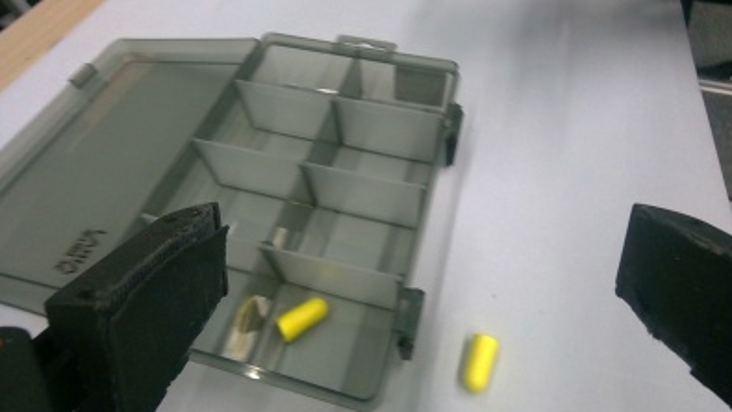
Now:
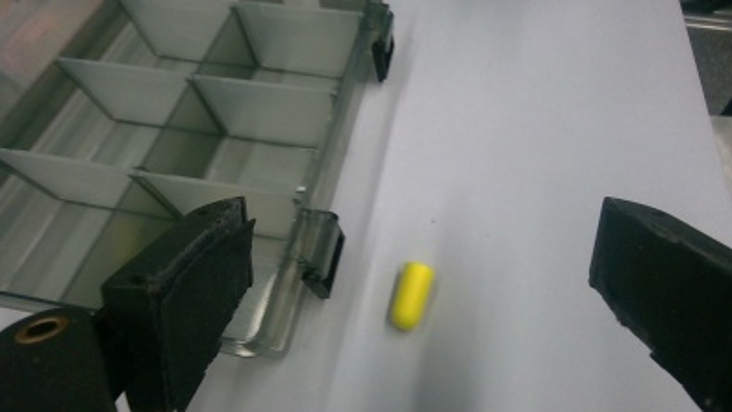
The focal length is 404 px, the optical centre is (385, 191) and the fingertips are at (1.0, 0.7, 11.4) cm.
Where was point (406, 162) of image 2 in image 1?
[471, 241]
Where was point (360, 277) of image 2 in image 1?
[434, 343]
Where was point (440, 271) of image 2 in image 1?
[501, 342]
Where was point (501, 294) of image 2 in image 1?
[553, 365]
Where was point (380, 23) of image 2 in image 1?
[454, 122]
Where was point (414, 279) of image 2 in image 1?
[482, 348]
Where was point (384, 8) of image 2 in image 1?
[457, 108]
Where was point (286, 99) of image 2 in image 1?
[383, 189]
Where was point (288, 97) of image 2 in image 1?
[385, 188]
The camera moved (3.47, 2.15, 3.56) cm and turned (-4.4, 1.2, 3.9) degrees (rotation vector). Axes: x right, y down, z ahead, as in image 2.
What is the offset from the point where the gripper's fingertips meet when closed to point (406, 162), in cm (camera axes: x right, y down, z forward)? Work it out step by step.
Same point in image 1: (471, 241)
Lens distortion: small
Corrected for the turn = (471, 241) rotated by (4.4, -1.2, -3.9) degrees = (464, 204)
Shift in x = 464 − 406 = 58 px
Pixels from centre = 464 − 385 = 79 px
Depth = (focal length × move right − pixels from centre × move ahead) ÷ shift = (404 × 3.47 − 79 × 3.56) ÷ 58 = (1401.88 − 281.24) ÷ 58 = 1120.64 ÷ 58 = 19.3 cm
Right of the camera = (x − centre x) × depth ÷ focal length = (406 − 385) × 19.3 ÷ 404 = 1.0 cm
Down from the camera = (y − centre y) × depth ÷ focal length = (162 − 191) × 19.3 ÷ 404 = -1.4 cm
Offset = (right, down, depth) − fingertips = (1.0, -1.4, 19.3) − (1.0, 0.7, 11.4) = (0.0, -2.1, 7.9) cm
Between the fingers? no
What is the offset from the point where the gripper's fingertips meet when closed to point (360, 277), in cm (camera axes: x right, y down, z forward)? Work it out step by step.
Same point in image 1: (434, 343)
Lens distortion: small
Corrected for the turn = (434, 343) rotated by (4.4, -1.2, -3.9) degrees = (433, 305)
Shift in x = 433 − 360 = 73 px
Pixels from centre = 433 − 385 = 48 px
Depth = (focal length × move right − pixels from centre × move ahead) ÷ shift = (404 × 3.47 − 48 × 3.56) ÷ 73 = (1401.88 − 170.88) ÷ 73 = 1231 ÷ 73 = 16.9 cm
Right of the camera = (x − centre x) × depth ÷ focal length = (360 − 385) × 16.9 ÷ 404 = -1.0 cm
Down from the camera = (y − centre y) × depth ÷ focal length = (277 − 191) × 16.9 ÷ 404 = 3.6 cm
Offset = (right, down, depth) − fingertips = (-1.0, 3.6, 16.9) − (1.0, 0.7, 11.4) = (-2.0, 2.9, 5.5) cm
Between the fingers? no
